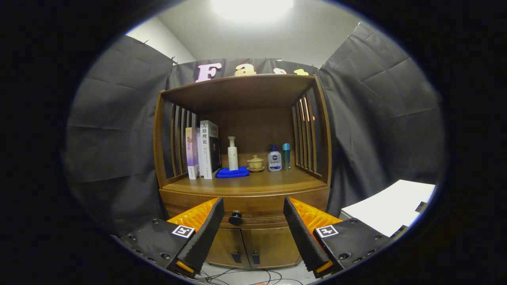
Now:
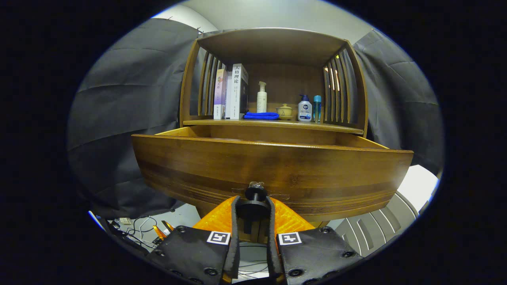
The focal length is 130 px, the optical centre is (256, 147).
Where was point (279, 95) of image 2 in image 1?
[250, 144]
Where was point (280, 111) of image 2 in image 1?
[251, 165]
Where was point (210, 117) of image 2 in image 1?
[186, 176]
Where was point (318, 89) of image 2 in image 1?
[287, 132]
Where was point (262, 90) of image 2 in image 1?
[232, 145]
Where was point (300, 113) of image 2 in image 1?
[270, 164]
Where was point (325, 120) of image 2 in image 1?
[296, 164]
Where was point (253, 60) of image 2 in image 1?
[222, 108]
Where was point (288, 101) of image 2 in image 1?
[259, 149]
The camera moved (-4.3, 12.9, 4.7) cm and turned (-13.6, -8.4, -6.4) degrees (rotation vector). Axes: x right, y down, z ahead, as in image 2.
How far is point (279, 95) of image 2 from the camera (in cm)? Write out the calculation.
Same point in image 1: (250, 144)
Lens distortion: too large to triangulate
Estimated depth ≈ 60.0 cm
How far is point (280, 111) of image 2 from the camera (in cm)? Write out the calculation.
Same point in image 1: (251, 165)
Lens distortion: too large to triangulate
Estimated depth ≈ 53.8 cm
